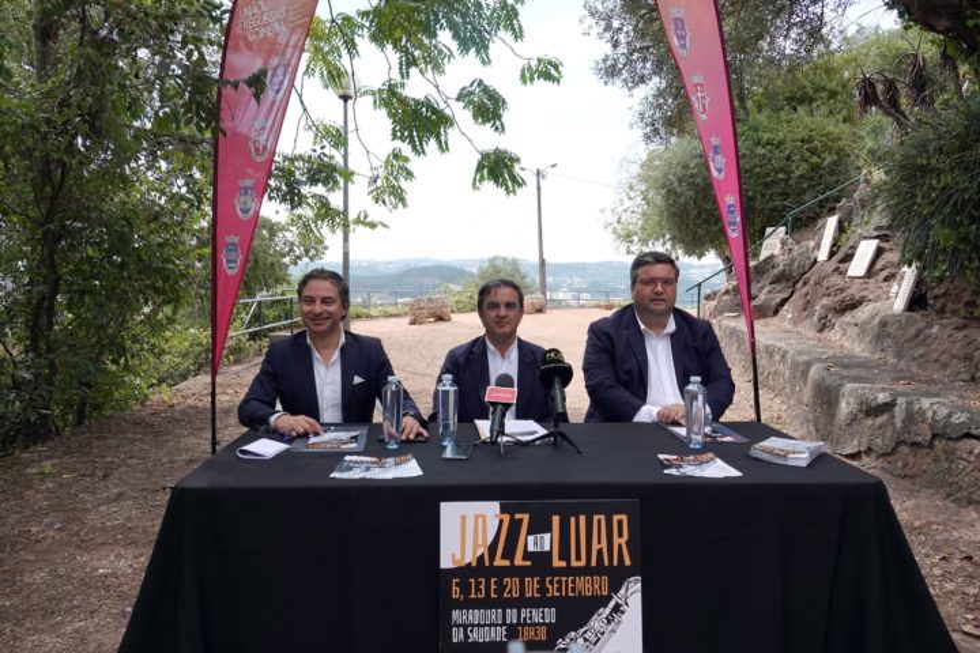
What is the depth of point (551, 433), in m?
1.99
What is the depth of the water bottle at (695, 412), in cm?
203.3
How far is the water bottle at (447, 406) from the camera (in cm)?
205.2
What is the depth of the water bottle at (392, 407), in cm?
201.8
